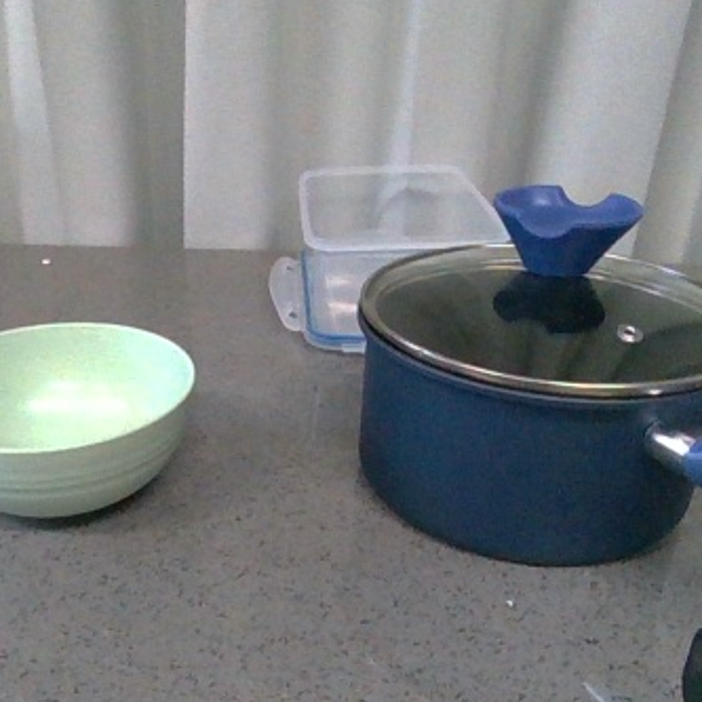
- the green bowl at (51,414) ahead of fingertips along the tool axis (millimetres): 325
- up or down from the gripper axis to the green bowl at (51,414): down
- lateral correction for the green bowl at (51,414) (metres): left: 0.117
